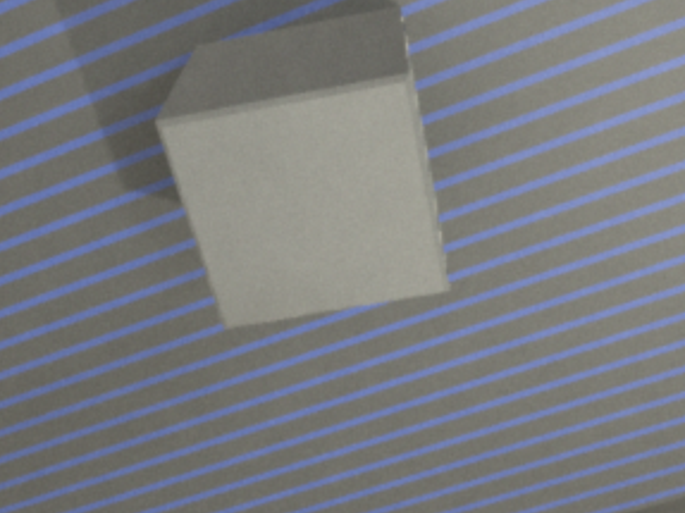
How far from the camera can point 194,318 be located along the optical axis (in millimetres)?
287

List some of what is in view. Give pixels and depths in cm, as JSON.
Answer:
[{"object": "block", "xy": [306, 170], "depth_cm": 19.7}]

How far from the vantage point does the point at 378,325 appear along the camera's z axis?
287 millimetres

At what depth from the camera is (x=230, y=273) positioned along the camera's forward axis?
8.32 inches

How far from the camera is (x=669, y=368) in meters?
0.293

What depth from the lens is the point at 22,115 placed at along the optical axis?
25.3 cm

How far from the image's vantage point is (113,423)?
31.0 cm

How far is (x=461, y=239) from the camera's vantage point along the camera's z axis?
0.886ft

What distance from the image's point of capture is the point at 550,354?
291 millimetres
